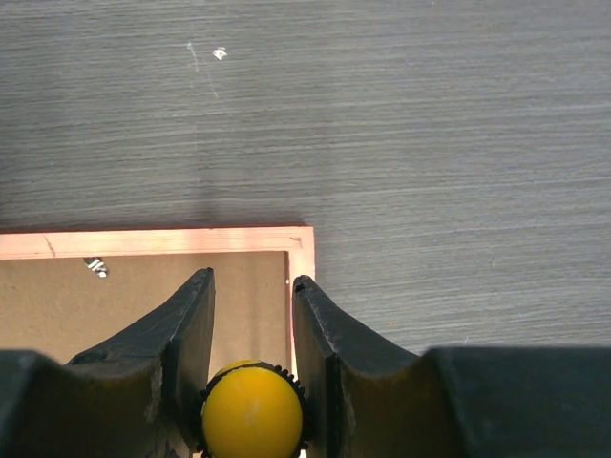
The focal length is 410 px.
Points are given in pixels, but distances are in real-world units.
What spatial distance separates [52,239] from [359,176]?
196mm

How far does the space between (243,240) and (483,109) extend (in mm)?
184

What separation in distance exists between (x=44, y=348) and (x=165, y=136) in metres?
0.154

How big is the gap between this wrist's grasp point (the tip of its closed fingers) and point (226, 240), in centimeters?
10.6

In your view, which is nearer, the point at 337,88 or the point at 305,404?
the point at 305,404

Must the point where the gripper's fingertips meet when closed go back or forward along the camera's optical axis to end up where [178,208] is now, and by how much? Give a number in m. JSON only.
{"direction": "forward", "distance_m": 0.112}

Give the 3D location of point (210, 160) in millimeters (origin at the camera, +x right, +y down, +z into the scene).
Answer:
(-62, -44, 262)

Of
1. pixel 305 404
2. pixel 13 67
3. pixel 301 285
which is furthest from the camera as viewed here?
pixel 13 67

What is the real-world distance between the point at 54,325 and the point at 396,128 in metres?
0.254

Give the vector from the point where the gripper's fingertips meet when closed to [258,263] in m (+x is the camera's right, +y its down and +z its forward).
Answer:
(-0.012, 0.002, 0.115)

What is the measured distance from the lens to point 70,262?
24.1 centimetres

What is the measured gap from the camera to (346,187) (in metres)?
0.278

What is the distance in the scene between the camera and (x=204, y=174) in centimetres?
26.2

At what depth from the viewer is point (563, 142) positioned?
0.993 feet

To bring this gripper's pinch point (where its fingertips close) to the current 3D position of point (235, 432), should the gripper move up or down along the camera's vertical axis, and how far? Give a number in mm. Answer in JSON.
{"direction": "down", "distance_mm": 24}

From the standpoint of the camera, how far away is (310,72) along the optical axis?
271 mm

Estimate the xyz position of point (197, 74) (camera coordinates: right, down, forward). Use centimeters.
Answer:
(-6.9, -9.8, 25.8)

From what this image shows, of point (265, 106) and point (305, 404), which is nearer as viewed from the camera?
point (305, 404)

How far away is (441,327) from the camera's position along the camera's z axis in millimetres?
295

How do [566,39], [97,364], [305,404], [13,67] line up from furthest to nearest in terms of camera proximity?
[566,39] → [13,67] → [305,404] → [97,364]

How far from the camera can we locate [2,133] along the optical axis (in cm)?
23.9

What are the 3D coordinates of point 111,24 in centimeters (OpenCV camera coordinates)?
(-12.2, -12.9, 24.8)

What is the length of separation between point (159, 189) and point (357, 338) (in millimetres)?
204

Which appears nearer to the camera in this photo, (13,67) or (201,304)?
(201,304)

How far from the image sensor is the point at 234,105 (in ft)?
0.864

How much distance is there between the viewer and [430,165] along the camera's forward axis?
0.287 m

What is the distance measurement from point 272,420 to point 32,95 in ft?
0.841
